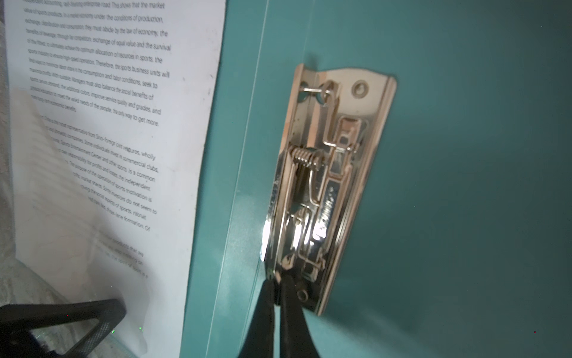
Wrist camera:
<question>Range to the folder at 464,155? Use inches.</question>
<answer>3</answer>
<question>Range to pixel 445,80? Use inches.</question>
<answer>3</answer>
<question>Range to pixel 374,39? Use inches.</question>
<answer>3</answer>
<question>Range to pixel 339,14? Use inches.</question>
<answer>3</answer>
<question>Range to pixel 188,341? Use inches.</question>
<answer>5</answer>
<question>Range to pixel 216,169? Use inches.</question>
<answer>4</answer>
